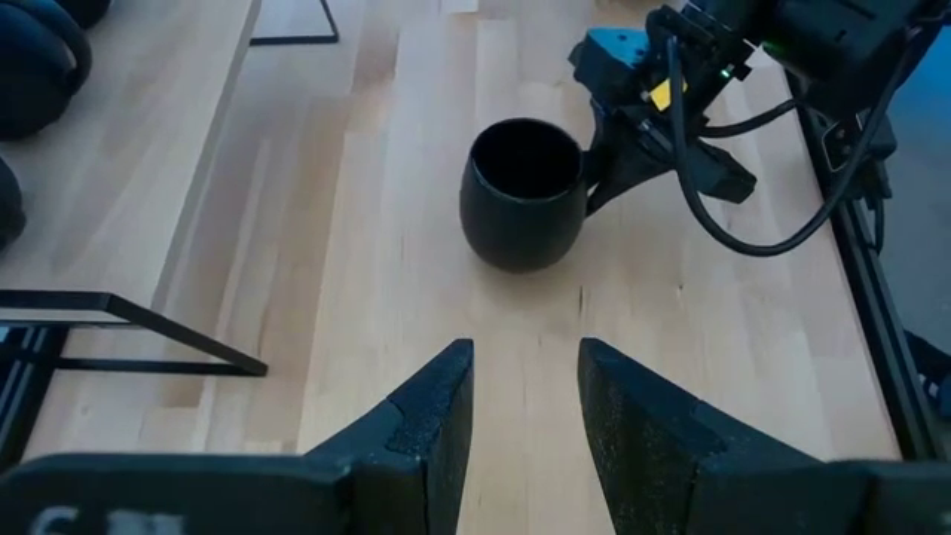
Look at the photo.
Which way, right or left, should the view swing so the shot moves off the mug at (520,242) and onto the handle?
Left
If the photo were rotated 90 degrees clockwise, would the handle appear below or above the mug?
Above
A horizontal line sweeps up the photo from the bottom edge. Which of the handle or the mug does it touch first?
The mug
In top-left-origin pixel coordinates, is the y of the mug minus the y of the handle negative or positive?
Positive
